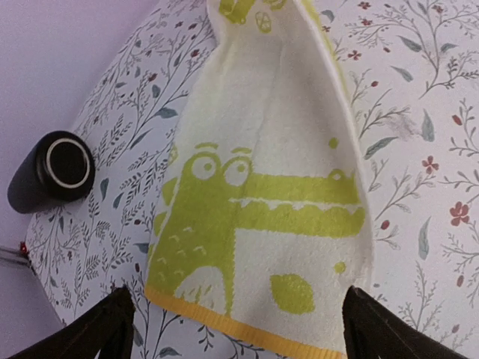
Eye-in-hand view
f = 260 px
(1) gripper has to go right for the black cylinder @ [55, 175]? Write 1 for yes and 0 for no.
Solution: 0
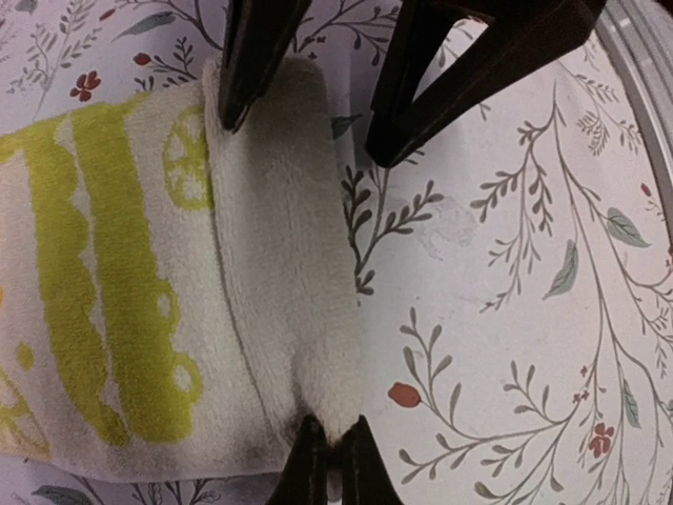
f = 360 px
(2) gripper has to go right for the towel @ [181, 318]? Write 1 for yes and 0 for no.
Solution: 0
